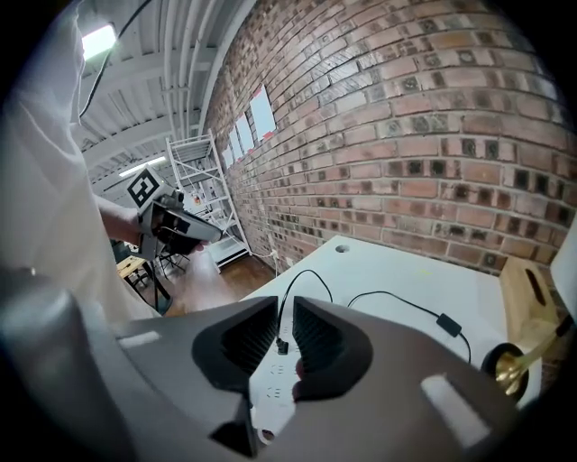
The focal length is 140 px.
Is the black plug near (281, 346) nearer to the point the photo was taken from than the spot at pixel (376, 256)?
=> yes
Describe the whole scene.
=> A gripper with black fingers is over a white table, with a white power strip and black cords in front of it. A brick wall with papers on it runs along the table, and a brass-coloured object and a wooden item are on the right. On the left, someone in white clothing is near another handheld device with a black and white square marker, with white shelving behind.
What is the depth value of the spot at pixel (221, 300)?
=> The depth is 141.5 cm.
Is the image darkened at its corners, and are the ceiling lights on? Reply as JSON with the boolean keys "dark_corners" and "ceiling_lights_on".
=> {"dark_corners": true, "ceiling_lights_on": true}
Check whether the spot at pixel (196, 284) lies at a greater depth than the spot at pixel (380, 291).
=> yes
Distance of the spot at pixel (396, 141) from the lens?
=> About 29.6 cm from the camera.
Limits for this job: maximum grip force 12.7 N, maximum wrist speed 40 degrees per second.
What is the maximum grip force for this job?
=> 12.7 N
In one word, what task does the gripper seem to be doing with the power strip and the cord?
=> Plugging
